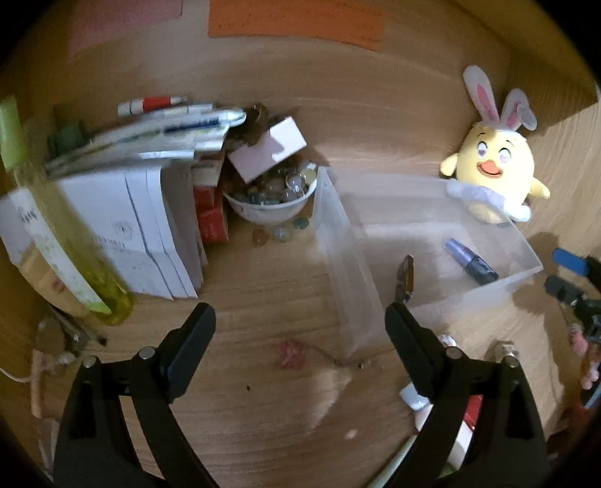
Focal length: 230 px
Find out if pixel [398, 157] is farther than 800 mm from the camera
no
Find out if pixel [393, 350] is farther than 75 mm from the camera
yes
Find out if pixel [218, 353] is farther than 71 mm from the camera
yes
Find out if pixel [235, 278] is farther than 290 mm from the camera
no
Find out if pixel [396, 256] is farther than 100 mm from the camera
yes
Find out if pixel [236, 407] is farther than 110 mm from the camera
yes
